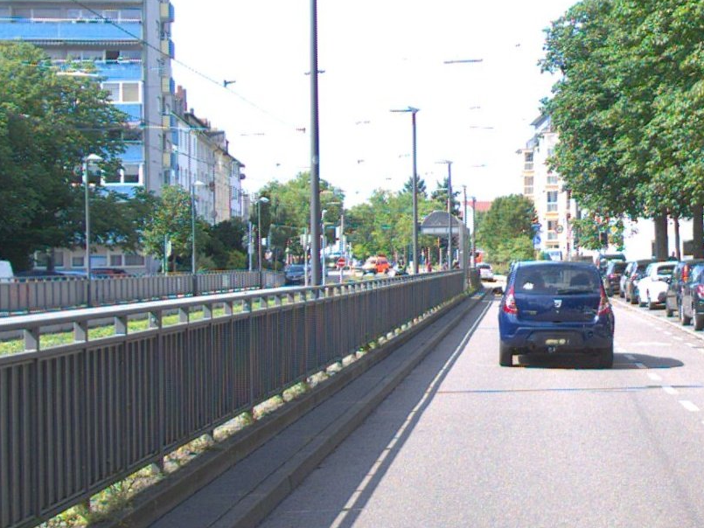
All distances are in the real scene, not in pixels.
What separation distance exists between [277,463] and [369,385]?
6.21 metres

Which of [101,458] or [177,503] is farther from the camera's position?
[177,503]

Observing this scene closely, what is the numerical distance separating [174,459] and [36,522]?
2.59 meters

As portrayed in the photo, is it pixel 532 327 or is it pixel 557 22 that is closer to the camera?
pixel 532 327

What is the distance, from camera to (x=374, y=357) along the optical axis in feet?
62.2

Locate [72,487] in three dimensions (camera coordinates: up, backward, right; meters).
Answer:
(-1.00, -6.89, -1.30)

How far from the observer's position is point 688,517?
830cm

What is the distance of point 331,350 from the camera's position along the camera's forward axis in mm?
15954

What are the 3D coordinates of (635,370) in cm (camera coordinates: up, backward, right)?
(-144, -1968, 399)

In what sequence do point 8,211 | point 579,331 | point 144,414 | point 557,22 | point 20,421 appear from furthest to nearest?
point 8,211 → point 557,22 → point 579,331 → point 144,414 → point 20,421

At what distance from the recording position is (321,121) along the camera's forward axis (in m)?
16.4

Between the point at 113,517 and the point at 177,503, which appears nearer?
the point at 113,517

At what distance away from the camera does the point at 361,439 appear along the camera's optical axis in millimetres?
12229

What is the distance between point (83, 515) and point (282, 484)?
229 centimetres

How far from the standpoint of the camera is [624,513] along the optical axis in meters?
8.52

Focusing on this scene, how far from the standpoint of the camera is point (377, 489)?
9.83 meters

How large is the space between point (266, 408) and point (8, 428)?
6.23 meters

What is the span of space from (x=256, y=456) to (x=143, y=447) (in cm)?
220

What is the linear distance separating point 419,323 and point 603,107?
3350cm

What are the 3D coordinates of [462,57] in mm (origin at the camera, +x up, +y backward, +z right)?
(6460, -46240, 3589)

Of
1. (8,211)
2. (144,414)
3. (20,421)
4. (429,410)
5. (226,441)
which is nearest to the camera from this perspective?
(20,421)

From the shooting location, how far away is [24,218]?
68529 millimetres

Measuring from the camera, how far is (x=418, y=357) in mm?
20895
